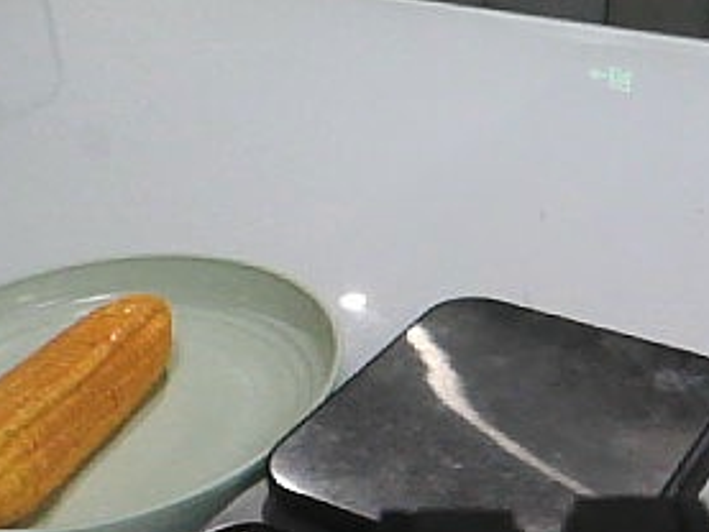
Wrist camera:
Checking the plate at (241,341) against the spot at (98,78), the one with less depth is the plate at (241,341).
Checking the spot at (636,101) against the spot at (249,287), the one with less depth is the spot at (249,287).
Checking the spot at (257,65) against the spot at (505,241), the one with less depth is the spot at (505,241).
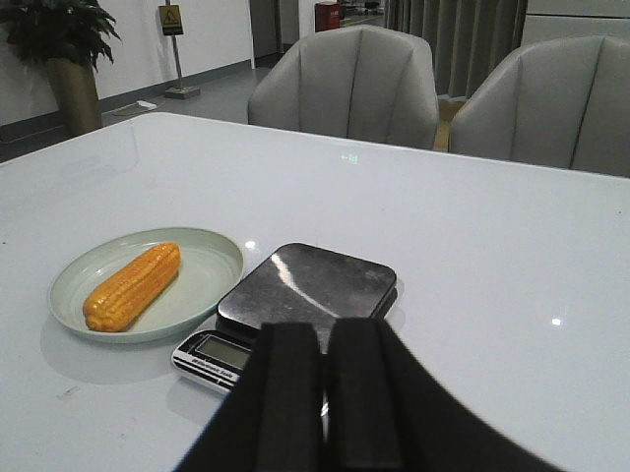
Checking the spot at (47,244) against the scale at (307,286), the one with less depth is the scale at (307,286).
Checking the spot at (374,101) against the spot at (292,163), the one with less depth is the spot at (292,163).
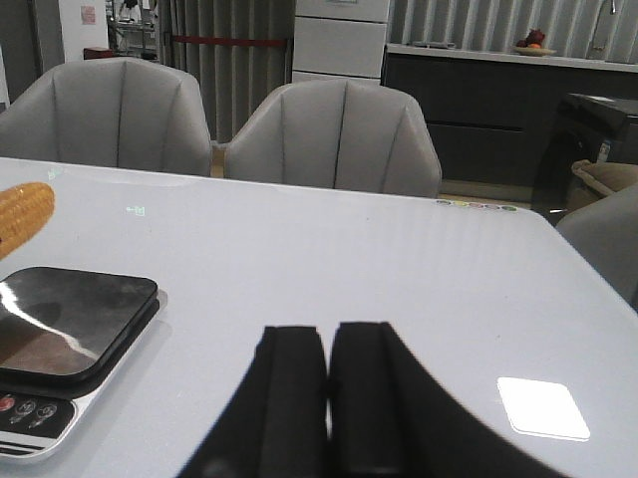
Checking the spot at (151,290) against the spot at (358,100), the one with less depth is the spot at (151,290).
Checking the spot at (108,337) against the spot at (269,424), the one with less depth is the spot at (269,424).
